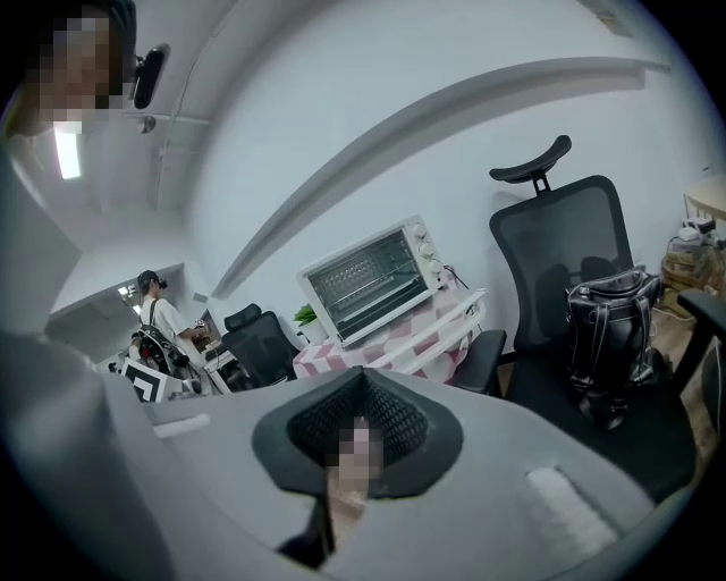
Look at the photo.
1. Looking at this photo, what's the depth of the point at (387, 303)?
Approximately 52.2 centimetres.
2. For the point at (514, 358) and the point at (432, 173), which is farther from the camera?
The point at (514, 358) is farther.
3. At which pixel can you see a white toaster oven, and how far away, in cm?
(369, 278), 70.3 centimetres
